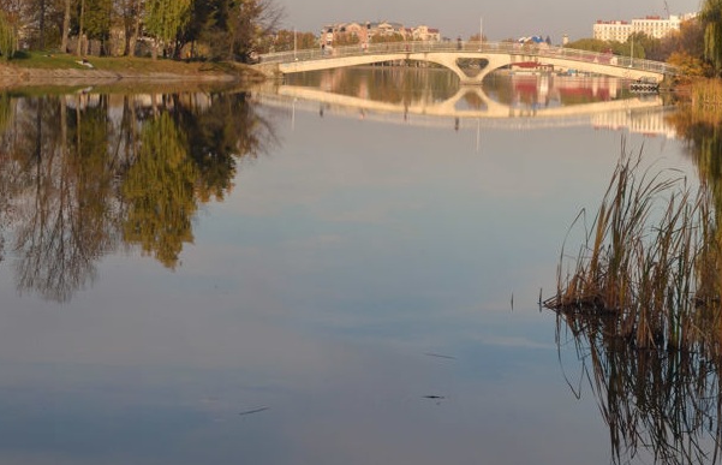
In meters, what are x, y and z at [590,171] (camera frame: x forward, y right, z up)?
(19.66, 3.39, 0.91)

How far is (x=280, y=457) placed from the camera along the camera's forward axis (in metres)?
5.93

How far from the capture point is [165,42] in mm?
61703

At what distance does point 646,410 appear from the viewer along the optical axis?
6.94 meters

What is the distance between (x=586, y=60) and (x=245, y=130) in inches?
1565

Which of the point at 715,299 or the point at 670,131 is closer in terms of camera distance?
the point at 715,299

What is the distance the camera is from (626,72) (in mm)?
63024

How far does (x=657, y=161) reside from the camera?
19.8 meters

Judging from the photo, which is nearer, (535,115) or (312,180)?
(312,180)

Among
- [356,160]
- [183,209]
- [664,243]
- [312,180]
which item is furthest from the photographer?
[356,160]

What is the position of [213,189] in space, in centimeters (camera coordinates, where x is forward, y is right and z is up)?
(1614, -178, 52)

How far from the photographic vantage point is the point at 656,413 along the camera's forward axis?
6884 mm

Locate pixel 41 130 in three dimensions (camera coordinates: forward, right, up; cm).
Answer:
(2446, -584, 187)

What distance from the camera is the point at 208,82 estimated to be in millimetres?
56730

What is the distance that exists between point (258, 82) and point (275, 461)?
56606 mm

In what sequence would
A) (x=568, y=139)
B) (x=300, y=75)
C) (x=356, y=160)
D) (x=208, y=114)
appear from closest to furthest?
(x=356, y=160)
(x=568, y=139)
(x=208, y=114)
(x=300, y=75)

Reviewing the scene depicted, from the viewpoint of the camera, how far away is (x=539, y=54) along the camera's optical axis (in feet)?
206

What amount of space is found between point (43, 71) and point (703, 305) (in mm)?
44964

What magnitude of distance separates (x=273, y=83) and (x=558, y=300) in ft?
176

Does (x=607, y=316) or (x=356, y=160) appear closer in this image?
(x=607, y=316)

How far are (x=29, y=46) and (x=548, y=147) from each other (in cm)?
4183

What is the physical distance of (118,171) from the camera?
691 inches

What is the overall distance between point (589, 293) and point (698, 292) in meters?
0.83
